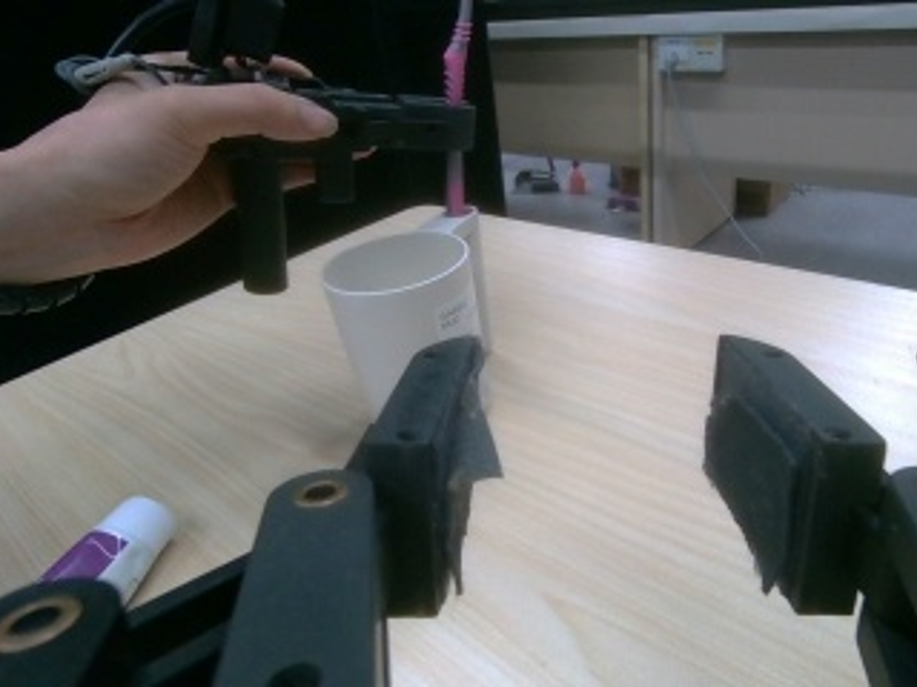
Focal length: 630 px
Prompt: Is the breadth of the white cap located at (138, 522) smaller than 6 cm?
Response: Yes.

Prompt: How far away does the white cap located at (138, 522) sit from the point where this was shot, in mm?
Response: Roughly 277 mm.

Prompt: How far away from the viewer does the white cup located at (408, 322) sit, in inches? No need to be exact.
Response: Roughly 12 in.

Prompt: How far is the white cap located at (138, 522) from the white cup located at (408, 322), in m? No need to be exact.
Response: Roughly 0.15 m.

